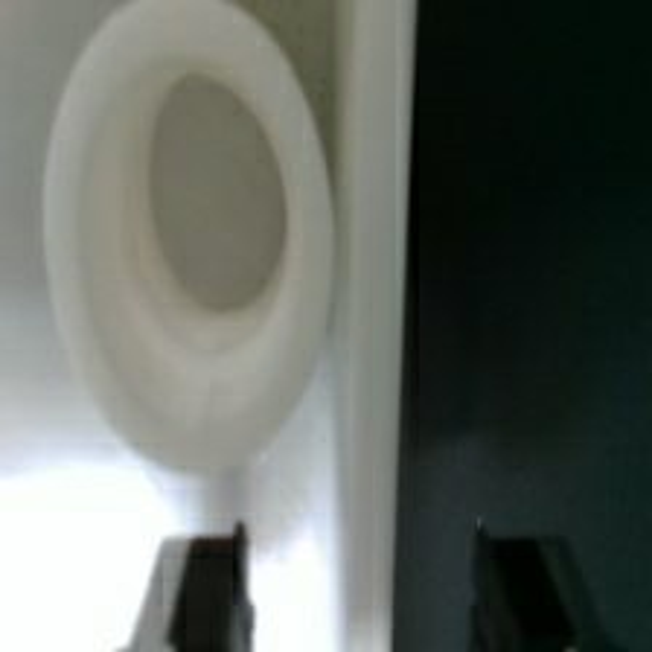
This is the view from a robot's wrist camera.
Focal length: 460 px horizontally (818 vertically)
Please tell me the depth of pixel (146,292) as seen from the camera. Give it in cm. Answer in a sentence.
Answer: It's about 7.1 centimeters away.
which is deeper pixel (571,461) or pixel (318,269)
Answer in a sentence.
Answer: The more distant is pixel (571,461).
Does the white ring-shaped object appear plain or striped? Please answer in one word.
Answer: Plain
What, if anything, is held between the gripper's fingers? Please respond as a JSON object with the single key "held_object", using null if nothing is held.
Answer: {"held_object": null}
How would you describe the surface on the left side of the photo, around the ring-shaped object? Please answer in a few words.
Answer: A pale, brightly lit surface
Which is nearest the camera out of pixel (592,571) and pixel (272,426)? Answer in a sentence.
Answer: The nearer one is pixel (272,426).
